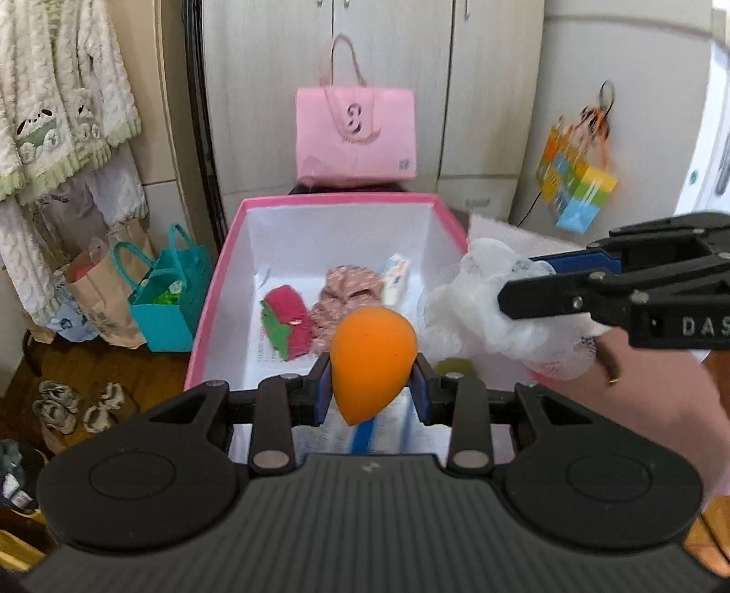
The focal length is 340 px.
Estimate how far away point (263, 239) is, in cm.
35.3
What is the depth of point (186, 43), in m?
0.738
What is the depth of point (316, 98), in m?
0.787
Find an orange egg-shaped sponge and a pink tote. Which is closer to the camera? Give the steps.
Orange egg-shaped sponge: pixel (373, 349), depth ≈ 13.2 cm
Pink tote: pixel (356, 134), depth ≈ 82.2 cm
Compare the depths: 13.2 < 82.2
Answer: orange egg-shaped sponge
